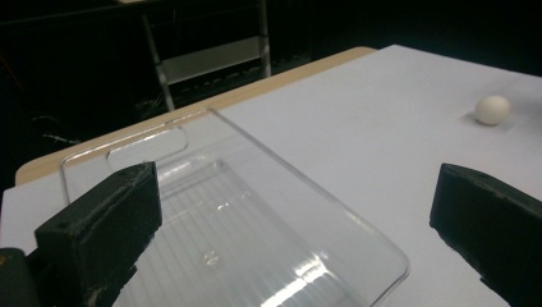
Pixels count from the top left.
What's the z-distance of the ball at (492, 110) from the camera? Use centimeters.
37.6 cm

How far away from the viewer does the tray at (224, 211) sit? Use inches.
11.8 in

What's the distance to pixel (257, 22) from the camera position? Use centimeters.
200.9 cm

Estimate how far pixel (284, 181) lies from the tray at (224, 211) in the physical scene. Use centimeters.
8.0 cm

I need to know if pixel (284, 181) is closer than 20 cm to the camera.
no

